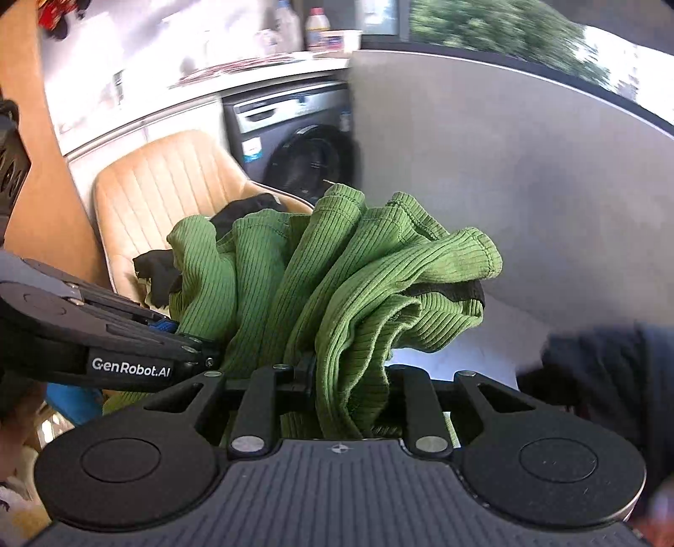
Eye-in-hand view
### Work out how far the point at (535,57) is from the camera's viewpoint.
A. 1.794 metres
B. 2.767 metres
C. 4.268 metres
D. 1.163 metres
B. 2.767 metres

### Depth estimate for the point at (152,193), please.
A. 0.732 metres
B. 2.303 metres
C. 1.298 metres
A. 0.732 metres

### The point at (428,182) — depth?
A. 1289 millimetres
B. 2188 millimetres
A. 1289 millimetres

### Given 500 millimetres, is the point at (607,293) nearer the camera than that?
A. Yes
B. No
B. No

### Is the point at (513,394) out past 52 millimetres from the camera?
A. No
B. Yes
B. Yes

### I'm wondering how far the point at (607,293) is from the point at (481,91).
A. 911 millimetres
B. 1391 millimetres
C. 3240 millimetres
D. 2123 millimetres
A. 911 millimetres

